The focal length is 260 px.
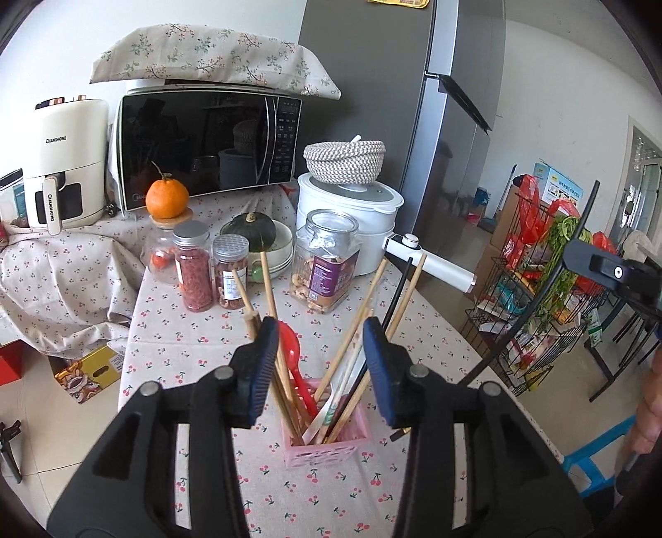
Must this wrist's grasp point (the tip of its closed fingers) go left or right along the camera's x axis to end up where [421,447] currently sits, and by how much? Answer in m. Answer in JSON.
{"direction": "right", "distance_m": 0.026}

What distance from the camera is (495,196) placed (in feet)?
7.249

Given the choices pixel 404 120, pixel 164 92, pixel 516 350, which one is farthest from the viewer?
pixel 404 120

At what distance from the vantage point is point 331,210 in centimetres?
44.0

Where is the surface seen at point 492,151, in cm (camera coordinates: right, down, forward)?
(186.1, -117.2, 209.4)

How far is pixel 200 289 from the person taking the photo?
374 mm

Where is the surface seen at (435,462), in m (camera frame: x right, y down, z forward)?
(0.028, 0.048, 0.041)

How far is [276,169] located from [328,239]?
13.40 inches

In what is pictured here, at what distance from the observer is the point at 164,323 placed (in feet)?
1.159

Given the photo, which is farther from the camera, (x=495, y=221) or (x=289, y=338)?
(x=495, y=221)

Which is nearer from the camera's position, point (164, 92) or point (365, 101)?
point (164, 92)

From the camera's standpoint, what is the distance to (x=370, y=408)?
0.299 meters

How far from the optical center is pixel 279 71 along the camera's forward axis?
1.511 ft

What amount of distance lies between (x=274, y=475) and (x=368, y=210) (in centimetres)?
43.7

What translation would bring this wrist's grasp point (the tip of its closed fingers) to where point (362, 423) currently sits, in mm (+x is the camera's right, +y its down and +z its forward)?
(38, 110, 60)

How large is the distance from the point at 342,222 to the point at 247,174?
1.012ft

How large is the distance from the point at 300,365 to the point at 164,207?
0.341 metres

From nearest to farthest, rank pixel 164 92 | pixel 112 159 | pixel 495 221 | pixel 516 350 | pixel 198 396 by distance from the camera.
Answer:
1. pixel 198 396
2. pixel 164 92
3. pixel 112 159
4. pixel 516 350
5. pixel 495 221

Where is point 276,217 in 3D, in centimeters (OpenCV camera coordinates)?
(-13.3, -12.9, 76.5)

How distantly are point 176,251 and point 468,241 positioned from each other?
84.75 inches

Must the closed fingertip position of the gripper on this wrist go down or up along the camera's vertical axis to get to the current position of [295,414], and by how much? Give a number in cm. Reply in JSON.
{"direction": "down", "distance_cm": 11.2}

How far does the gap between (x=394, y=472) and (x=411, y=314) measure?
31.8 cm

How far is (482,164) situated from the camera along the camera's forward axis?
1.028m

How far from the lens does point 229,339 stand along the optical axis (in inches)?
14.35

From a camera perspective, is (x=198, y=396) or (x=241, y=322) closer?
(x=198, y=396)

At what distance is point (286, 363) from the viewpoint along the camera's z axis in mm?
211

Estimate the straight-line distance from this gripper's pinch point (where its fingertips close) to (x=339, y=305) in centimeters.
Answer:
35.1
